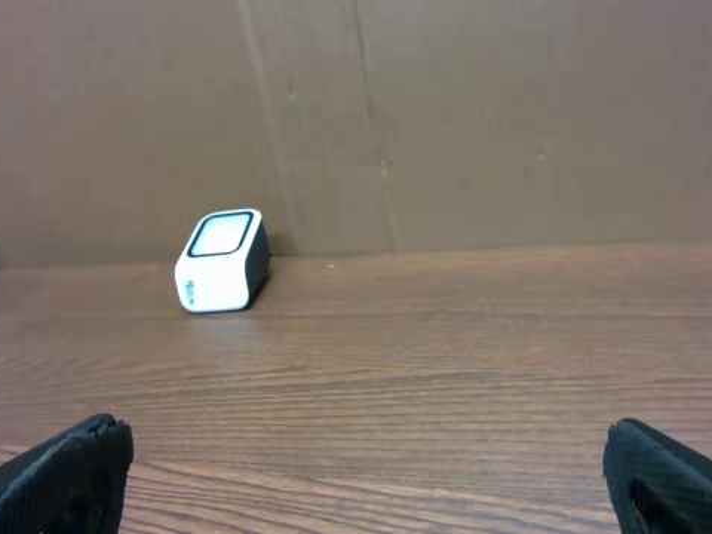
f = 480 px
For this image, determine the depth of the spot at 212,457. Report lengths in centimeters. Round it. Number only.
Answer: 37
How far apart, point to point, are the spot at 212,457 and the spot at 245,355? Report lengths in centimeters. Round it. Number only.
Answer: 14
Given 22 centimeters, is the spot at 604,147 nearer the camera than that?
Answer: No
